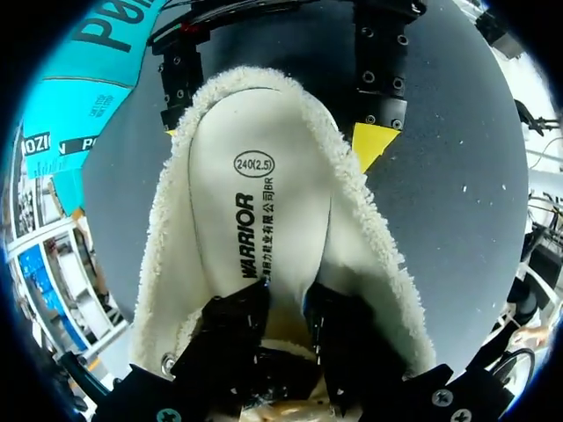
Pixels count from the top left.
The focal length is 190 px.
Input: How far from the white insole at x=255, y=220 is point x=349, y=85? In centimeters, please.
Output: Around 9.2 centimetres.
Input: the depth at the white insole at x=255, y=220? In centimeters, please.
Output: Around 8.8 centimetres.
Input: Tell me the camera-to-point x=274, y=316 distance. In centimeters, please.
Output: Around 9.8 centimetres.
